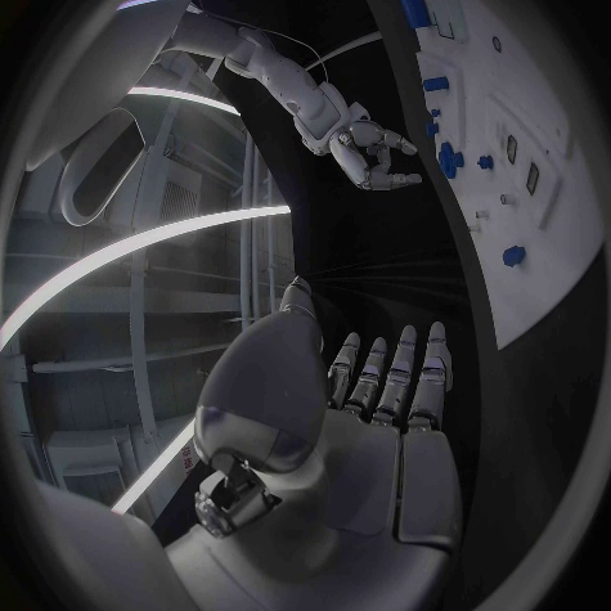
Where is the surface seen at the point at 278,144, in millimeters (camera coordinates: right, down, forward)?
(-237, -1117, 1271)

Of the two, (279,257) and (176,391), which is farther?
(279,257)

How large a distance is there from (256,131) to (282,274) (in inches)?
73.25

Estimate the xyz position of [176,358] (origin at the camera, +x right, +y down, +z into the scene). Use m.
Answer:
(-1.658, 0.542, 1.869)

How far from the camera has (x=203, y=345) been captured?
81.96 inches

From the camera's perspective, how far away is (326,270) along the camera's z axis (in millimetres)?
1404

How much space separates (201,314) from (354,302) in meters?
1.97

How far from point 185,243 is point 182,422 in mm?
1873

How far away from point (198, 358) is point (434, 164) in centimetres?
262.6

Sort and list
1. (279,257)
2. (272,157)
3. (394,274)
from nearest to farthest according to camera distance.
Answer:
1. (394,274)
2. (272,157)
3. (279,257)

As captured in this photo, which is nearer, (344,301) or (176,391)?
(344,301)

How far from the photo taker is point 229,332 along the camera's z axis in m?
2.35

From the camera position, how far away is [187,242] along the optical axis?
1.96m

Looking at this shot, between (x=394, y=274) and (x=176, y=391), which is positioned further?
(x=176, y=391)

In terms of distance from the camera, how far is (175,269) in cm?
184.0

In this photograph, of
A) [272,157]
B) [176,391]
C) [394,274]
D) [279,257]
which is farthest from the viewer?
[279,257]

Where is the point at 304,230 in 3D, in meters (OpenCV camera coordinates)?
(-0.013, -0.568, 1.611)

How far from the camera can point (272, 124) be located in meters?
1.17

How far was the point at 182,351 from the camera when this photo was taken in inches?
72.06

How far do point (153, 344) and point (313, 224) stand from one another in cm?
212.9

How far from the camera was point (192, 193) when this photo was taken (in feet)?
6.75

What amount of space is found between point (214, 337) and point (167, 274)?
90.6cm

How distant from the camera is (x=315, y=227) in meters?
1.51
